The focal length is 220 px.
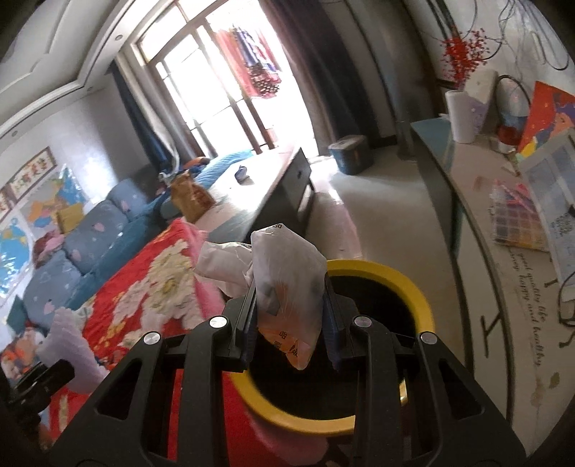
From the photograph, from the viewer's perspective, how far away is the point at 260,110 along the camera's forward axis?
231.1cm

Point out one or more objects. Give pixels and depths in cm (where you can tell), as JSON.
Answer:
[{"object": "brown bag", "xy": [189, 195], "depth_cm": 106.3}, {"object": "long sideboard", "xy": [503, 259]}, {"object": "blue sofa", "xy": [90, 230]}, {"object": "dark low table", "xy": [272, 187], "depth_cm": 102.7}]

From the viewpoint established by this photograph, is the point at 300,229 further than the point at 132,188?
No

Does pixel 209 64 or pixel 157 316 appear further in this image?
pixel 209 64

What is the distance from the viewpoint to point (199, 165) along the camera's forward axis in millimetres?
2328

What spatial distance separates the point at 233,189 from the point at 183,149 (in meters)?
1.83

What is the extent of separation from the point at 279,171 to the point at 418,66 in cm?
124.3

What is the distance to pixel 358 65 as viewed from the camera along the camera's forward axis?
134.1 cm

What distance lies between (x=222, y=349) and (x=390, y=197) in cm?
136.4

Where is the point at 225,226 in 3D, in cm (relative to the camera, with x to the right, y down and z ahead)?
(-24.9, -1.0, 87.1)

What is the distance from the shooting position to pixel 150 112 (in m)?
2.12

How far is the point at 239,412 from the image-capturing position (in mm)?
171

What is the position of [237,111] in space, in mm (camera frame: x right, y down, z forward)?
(-555, -1287, 2164)

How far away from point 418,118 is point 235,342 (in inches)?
67.92

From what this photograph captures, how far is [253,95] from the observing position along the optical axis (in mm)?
2334

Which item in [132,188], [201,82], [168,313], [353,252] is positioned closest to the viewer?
[168,313]

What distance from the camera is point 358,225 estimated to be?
3.912 ft

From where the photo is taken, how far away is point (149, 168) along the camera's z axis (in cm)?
269.3
